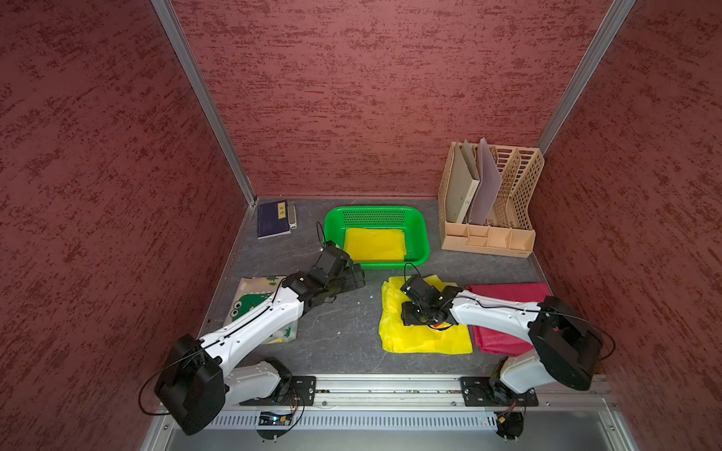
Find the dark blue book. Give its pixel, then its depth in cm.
(272, 220), 113.5 cm
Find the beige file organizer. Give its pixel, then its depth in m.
(486, 198), 1.022 m
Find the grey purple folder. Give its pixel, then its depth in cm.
(491, 176), 95.1 cm
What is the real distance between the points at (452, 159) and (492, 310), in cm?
62.9
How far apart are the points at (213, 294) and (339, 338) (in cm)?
50.2
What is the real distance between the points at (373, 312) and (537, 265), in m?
0.691
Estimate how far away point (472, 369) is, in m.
0.799
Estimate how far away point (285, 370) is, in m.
0.675
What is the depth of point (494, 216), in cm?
116.9
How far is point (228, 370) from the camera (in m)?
0.432
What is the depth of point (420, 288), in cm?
69.6
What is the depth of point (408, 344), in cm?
82.2
